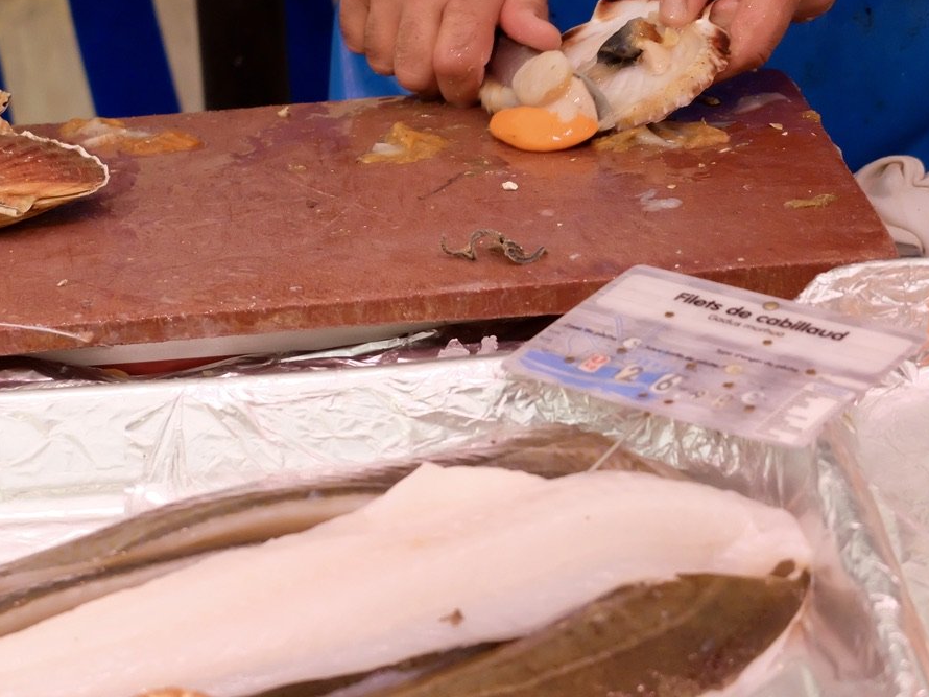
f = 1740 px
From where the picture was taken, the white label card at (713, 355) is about 30.2 inches away.
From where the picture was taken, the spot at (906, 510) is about 30.5 inches away.
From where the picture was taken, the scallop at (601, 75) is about 40.6 inches away.
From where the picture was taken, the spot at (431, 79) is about 43.3 inches away.
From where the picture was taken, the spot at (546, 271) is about 33.9 inches away.
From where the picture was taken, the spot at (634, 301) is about 31.8 inches away.
